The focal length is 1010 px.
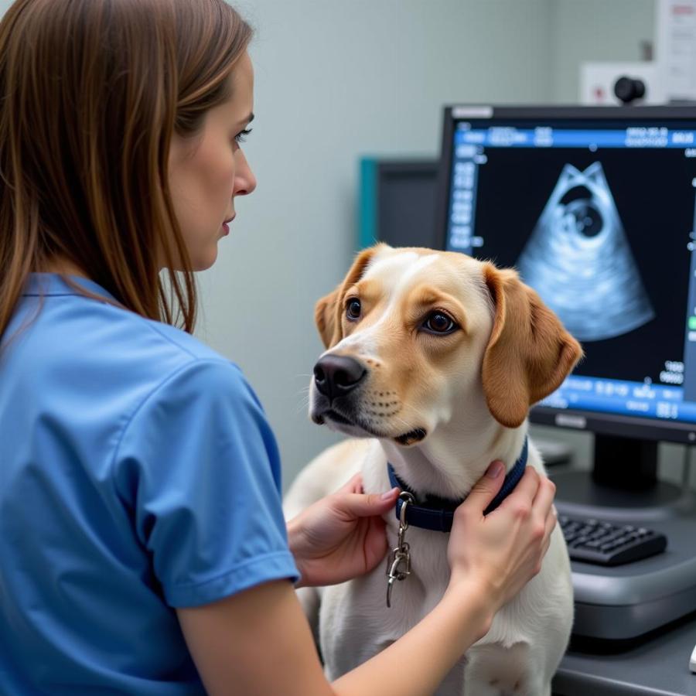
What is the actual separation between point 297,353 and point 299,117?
462 mm

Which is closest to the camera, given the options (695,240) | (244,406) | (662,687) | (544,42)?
(244,406)

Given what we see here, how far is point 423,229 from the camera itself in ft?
6.82

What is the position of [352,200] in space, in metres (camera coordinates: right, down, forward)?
(0.01, -0.31, 2.09)

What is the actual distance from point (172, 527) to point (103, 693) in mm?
153

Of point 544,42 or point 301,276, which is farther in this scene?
point 544,42

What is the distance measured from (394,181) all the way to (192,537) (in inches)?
56.9

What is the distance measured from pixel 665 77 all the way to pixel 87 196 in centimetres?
138

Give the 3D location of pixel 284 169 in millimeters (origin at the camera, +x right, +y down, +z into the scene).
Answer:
(-120, -340, 1926)

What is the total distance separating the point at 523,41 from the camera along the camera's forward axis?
7.93 feet

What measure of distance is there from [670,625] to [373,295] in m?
0.52

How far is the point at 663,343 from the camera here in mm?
1375

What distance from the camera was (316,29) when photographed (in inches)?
76.4

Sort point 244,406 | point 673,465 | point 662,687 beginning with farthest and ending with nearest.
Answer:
point 673,465, point 662,687, point 244,406

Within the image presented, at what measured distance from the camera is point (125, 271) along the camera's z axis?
2.61ft

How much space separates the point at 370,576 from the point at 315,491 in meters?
0.37

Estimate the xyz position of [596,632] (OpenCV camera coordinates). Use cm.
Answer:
(27, 31, 109)

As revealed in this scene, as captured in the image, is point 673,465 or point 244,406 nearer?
point 244,406

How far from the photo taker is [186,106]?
792 millimetres

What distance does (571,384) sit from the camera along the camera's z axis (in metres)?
1.45

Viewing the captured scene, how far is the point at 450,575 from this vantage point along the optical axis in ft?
3.24

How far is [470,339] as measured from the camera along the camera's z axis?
100 centimetres

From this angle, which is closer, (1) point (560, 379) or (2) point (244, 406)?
(2) point (244, 406)
